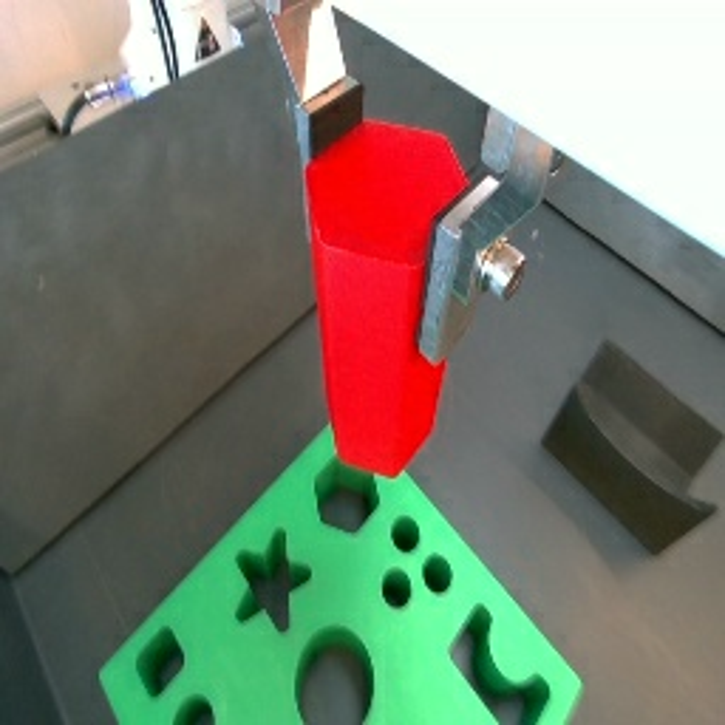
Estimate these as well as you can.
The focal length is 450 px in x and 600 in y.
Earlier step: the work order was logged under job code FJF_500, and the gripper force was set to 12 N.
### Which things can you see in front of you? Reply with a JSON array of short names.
["red block", "green board", "dark grey block with a curved cutout", "gripper fingers", "grey panels", "black cables"]

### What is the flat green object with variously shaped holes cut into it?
A shape-sorting board

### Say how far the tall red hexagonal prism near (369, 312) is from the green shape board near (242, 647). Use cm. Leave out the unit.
23.8

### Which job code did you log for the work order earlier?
The work order was logged under job code FJF_500.

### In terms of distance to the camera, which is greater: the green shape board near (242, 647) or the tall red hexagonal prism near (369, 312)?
green shape board

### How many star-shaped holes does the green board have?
The green board has one star-shaped hole.

